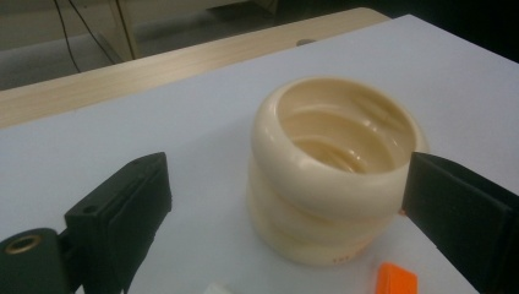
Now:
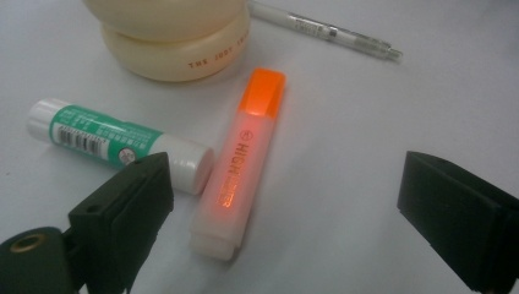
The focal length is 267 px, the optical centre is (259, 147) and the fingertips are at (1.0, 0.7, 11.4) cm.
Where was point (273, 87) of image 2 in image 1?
[411, 287]
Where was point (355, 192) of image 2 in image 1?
out of view
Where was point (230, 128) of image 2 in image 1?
out of view
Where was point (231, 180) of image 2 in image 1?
out of view
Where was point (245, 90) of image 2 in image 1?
[377, 280]
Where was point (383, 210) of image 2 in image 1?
out of view
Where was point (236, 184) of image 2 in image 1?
out of view
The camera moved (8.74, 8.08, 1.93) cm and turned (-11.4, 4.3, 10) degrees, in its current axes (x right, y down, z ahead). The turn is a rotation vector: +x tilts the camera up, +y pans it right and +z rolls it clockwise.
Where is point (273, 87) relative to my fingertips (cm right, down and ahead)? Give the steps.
In image 1: (411, 287)
Lens distortion: small
Corrected for the turn = (411, 287) rotated by (11.4, -4.3, -10) degrees = (392, 198)
Shift in x = 392 - 273 = 119 px
Pixels from centre = 392 - 259 = 133 px
Depth = (focal length * move right - pixels from centre * move ahead) / shift = (267 * 8.74 - 133 * 1.93) / 119 = (2333.58 - 256.69) / 119 = 2076.89 / 119 = 17.5 cm
Right of the camera = (x - centre x) * depth / focal length = (273 - 259) * 17.5 / 267 = 0.9 cm
Down from the camera = (y - centre y) * depth / focal length = (87 - 147) * 17.5 / 267 = -3.9 cm
From the fingertips = (right, down, depth) - fingertips = (0.9, -3.9, 17.5) - (1.0, 0.7, 11.4) = (-0.1, -4.6, 6.1) cm
Between the fingers? no
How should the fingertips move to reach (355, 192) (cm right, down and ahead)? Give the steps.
In image 1: out of view, so can't triangulate
Estimated depth ≈ 15.3 cm
Right of the camera = (x - centre x) * depth / focal length = (355 - 259) * 15.3 / 267 = 5.5 cm
Down from the camera = (y - centre y) * depth / focal length = (192 - 147) * 15.3 / 267 = 2.6 cm
From the fingertips = (right, down, depth) - fingertips = (5.5, 2.6, 15.3) - (1.0, 0.7, 11.4) = (4.5, 1.9, 3.9) cm
Between the fingers? no
